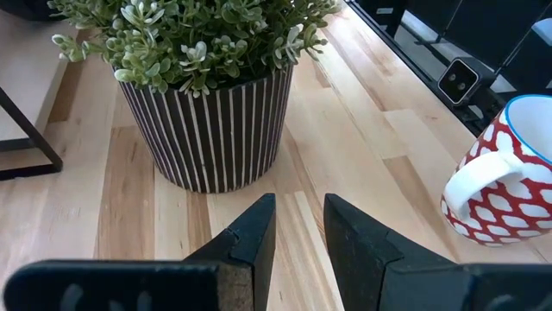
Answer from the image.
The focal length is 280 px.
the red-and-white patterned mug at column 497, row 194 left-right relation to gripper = right
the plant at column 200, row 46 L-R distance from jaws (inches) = left by 2
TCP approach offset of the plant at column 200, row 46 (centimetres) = 5
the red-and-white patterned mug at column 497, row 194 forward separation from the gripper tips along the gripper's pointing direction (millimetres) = 77
